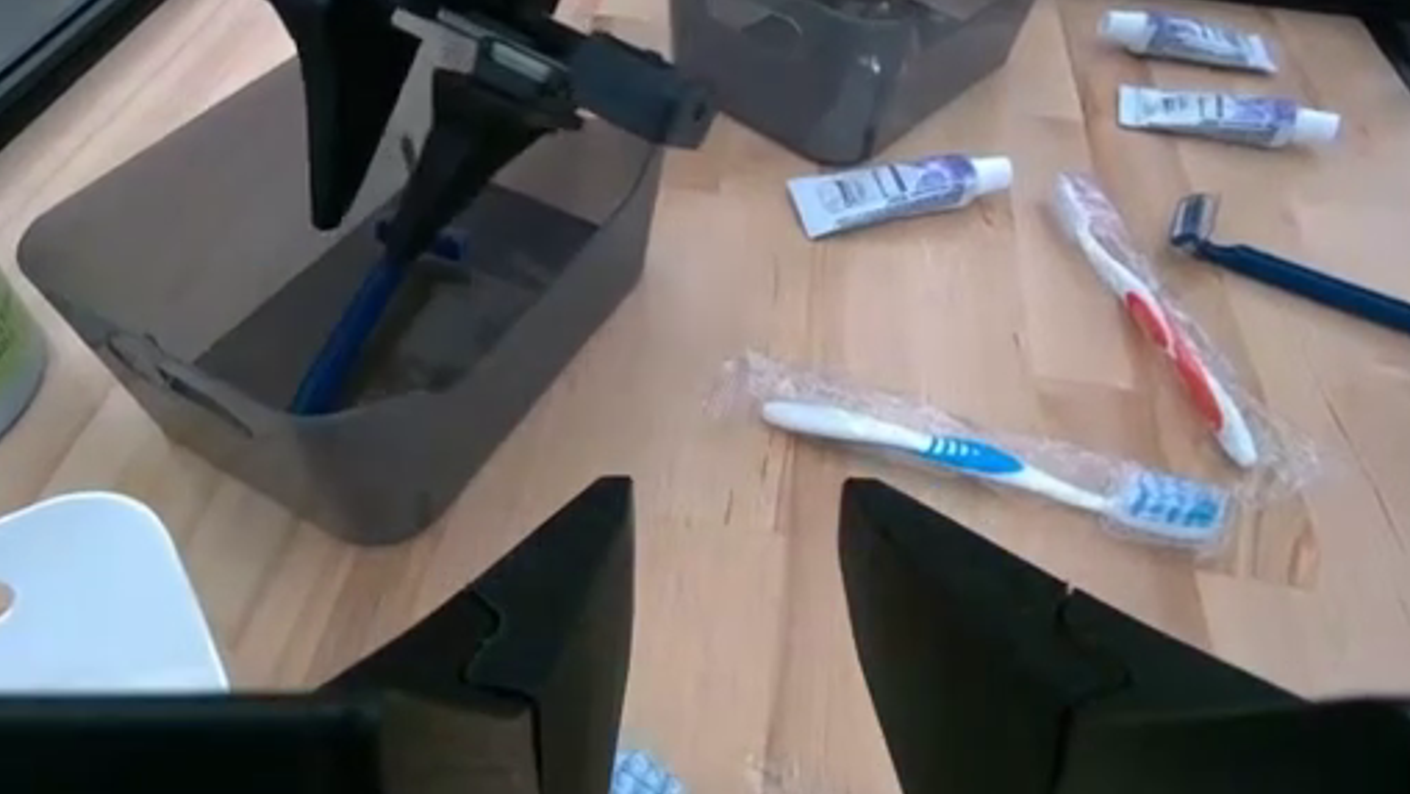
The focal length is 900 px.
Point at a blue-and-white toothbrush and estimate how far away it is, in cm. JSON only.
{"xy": [1167, 509], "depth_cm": 30.4}
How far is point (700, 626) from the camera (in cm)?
28.3
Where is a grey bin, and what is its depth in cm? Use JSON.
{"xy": [828, 54], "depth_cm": 39.8}
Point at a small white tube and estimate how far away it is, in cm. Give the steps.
Position in the image: (925, 184)
Edges: (799, 209), (1011, 167)
Size in pixels = sqrt((1011 - 799)^2 + (209 - 167)^2) = 216 px
Actual size ≈ 10.3 cm
Depth = focal length * actual size / size in pixels = 900 * 10.3 / 216 = 42.9 cm
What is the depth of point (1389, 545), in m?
0.313
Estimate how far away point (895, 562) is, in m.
0.085
